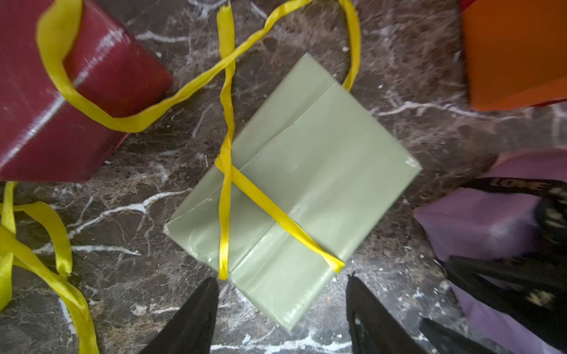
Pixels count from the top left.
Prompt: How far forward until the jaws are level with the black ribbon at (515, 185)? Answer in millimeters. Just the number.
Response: 98

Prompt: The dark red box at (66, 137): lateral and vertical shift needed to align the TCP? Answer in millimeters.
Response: left by 167, then up by 44

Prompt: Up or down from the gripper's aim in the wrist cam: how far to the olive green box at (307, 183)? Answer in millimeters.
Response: up by 12

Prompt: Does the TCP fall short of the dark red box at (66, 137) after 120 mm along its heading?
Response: nope

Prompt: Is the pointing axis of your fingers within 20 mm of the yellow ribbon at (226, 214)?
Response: nope

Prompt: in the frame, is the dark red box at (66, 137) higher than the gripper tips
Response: yep

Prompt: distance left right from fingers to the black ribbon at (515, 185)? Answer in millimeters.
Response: right by 217

